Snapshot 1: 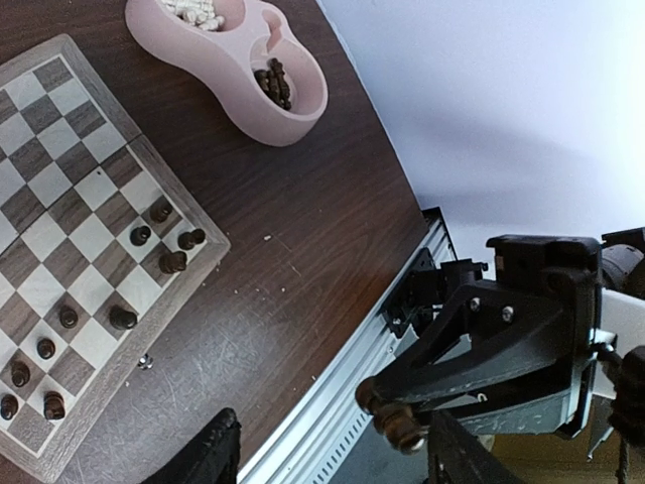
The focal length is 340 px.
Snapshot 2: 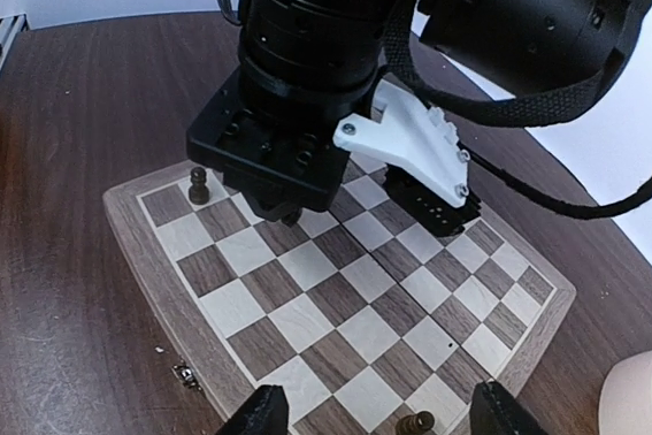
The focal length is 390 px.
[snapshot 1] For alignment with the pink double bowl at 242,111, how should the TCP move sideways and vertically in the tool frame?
4.3 inches left, then 3.4 inches up
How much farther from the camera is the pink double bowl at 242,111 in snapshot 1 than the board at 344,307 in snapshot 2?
5.0 inches
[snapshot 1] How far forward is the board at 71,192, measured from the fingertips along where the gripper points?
6.1 inches
